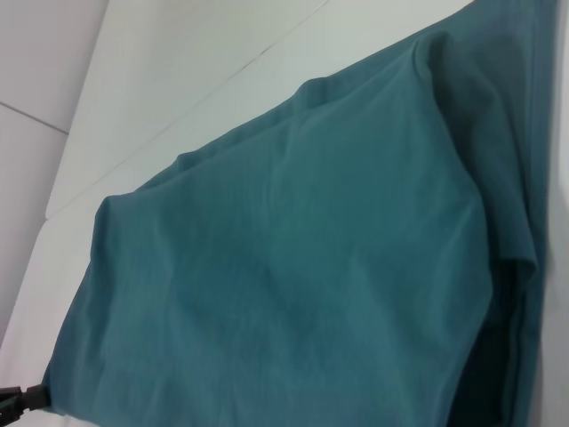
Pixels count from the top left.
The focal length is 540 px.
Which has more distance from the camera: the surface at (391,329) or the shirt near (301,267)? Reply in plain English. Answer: Between the shirt near (301,267) and the surface at (391,329), the one lying at greater depth is the shirt near (301,267).
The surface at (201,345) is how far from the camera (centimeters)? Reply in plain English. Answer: From where the picture was taken, the surface at (201,345) is about 38.2 centimeters away.
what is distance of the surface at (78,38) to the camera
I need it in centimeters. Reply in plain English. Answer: The camera sees the surface at (78,38) at a depth of 108.3 centimeters.
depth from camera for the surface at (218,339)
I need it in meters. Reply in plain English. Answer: The range from the camera to the surface at (218,339) is 0.369 meters.
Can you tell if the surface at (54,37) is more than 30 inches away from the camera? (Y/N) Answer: Y
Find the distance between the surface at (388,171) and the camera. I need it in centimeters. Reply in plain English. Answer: From where the picture was taken, the surface at (388,171) is about 29.9 centimeters away.
